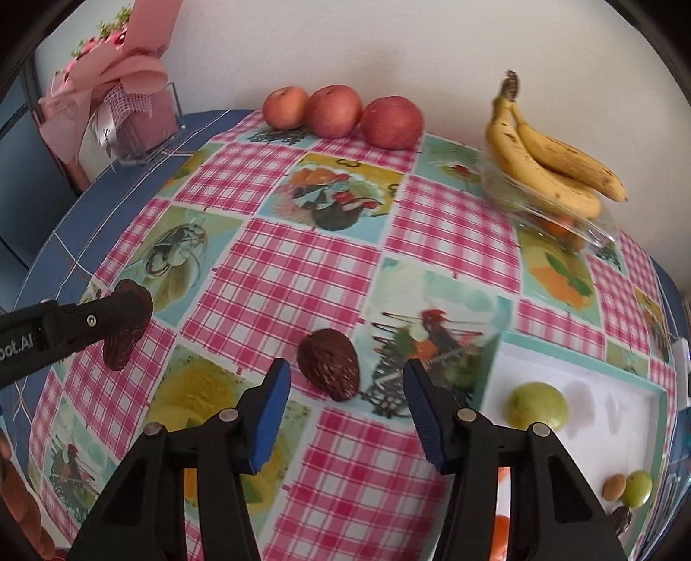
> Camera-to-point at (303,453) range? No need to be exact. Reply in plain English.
I'd say 14 centimeters.
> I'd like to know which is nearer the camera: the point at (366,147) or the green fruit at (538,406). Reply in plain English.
The green fruit at (538,406).
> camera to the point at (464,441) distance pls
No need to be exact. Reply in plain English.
It's about 7 centimeters away.
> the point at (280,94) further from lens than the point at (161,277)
Yes.
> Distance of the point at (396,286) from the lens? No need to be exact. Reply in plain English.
I'd estimate 19 centimeters.
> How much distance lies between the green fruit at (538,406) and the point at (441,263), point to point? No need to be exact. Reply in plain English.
I'd say 13 centimeters.
